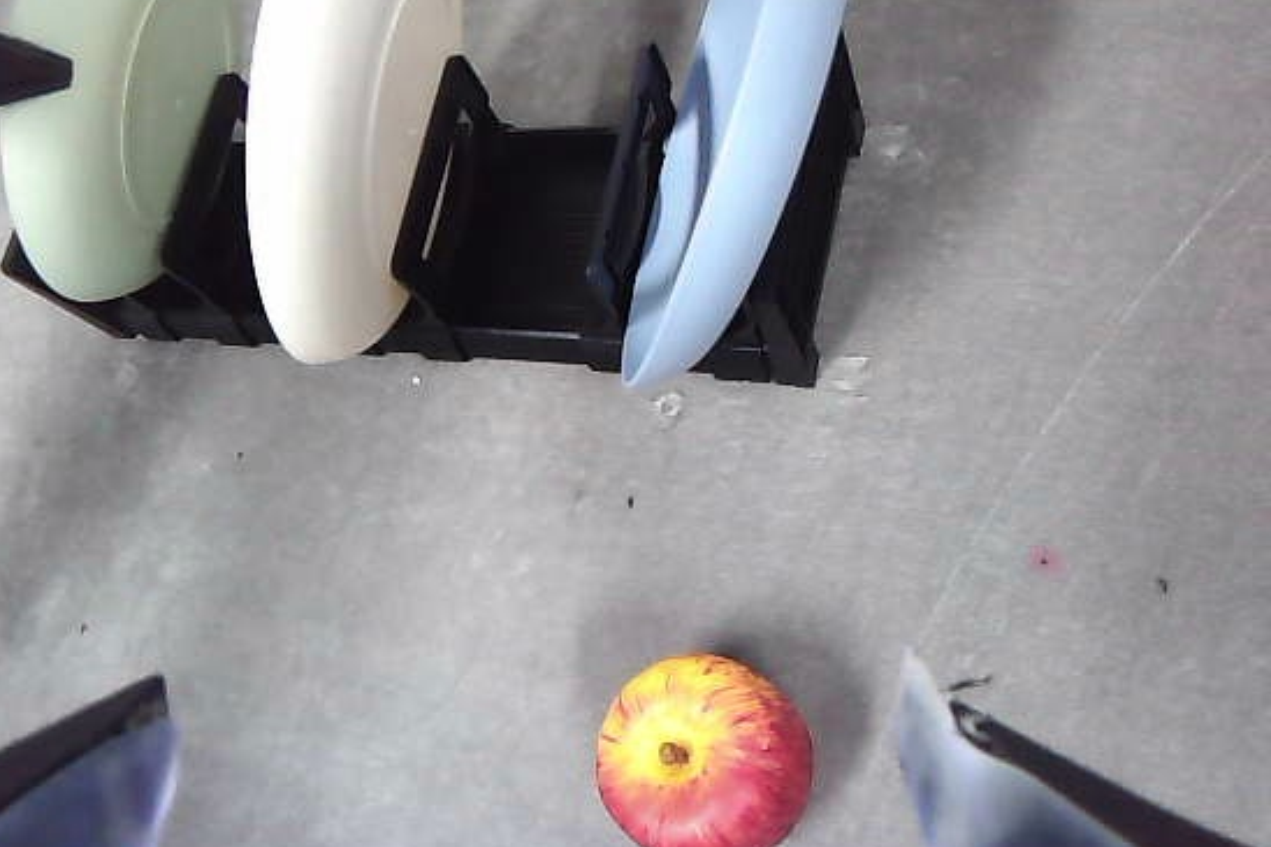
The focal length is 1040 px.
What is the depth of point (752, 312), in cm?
38.4
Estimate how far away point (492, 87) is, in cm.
54.7
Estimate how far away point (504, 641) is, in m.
0.449
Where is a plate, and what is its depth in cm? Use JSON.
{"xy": [98, 149], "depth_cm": 40.9}
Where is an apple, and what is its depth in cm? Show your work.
Position in the image: (706, 746)
Endpoints: (614, 703), (797, 825)
Size in the image = sqrt((797 - 614)**2 + (825 - 703)**2) = 220 px
Actual size ~ 7.1 cm
Distance = focal length * actual size / size in the image = 1040 * 7.1 / 220 = 33.6 cm
